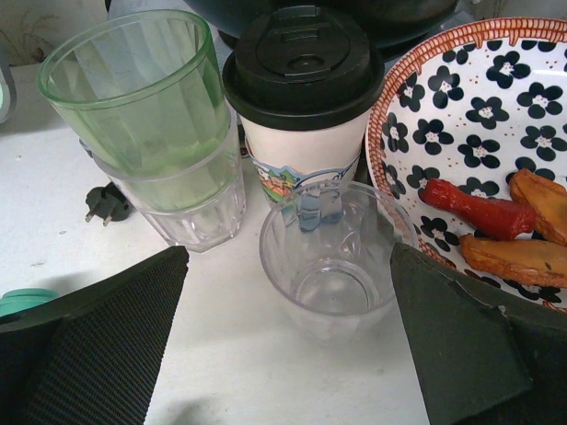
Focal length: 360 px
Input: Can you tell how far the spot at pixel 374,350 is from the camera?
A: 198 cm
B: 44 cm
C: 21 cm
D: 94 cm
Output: C
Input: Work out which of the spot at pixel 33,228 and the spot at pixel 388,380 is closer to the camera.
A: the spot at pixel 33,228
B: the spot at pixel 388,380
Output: B
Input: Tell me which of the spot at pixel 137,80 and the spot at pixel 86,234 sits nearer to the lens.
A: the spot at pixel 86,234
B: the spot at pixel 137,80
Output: B
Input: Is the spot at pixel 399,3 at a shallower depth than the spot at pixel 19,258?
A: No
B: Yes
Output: B
